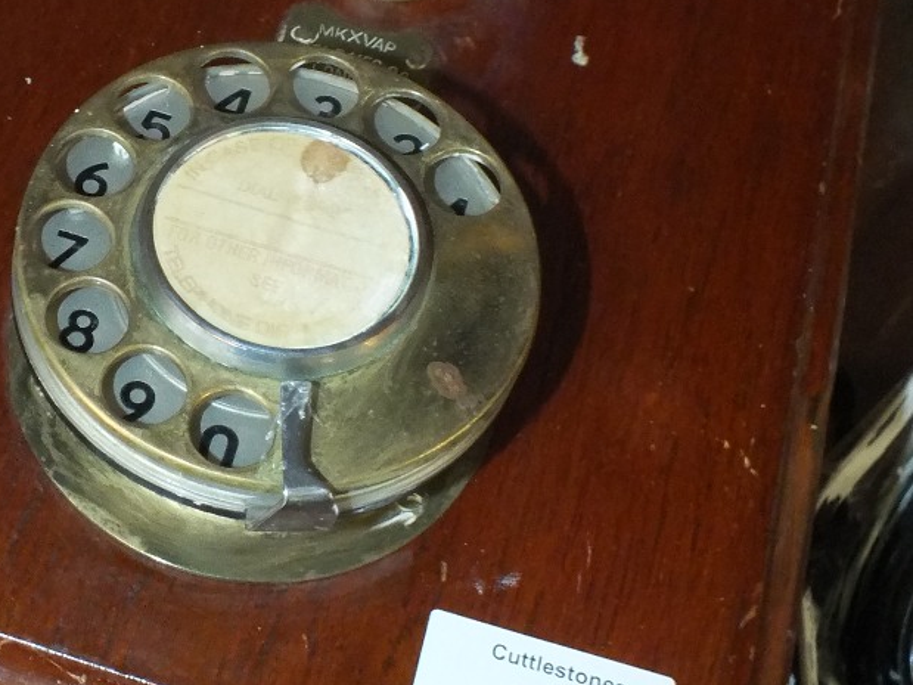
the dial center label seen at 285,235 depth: 434 millimeters
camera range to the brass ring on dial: 429 millimeters
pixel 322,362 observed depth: 424 millimeters
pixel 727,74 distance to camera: 492 millimeters
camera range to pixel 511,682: 433 millimeters
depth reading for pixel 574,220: 472 millimeters
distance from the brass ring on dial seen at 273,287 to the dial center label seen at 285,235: 9 millimeters
